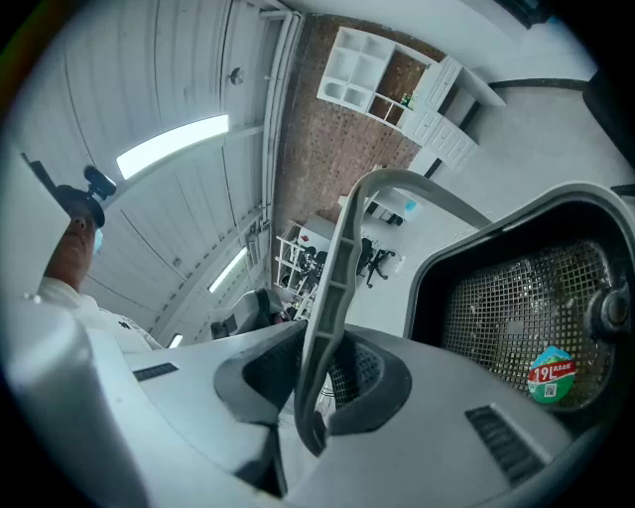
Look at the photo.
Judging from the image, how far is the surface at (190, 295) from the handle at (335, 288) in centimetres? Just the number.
310
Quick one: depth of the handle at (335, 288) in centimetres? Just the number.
9
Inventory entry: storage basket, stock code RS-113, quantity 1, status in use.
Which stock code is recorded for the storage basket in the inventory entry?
RS-113
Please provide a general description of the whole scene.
A wide-angle view shows a dark mesh-like basket with a curved handle close to the camera, alongside pale equipment with dark pads. A person wearing a dark cap with a device attached is visible at the left. White shelving and drawers, as well as other furnishings, can be seen in the background.
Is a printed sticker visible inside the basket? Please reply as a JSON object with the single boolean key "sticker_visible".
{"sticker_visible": true}
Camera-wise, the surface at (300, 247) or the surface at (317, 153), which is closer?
surface at (317, 153)
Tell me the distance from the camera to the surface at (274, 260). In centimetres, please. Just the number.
463
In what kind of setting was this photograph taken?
It was taken indoors, in a large room with a white panelled ceiling and a section of brick wall.
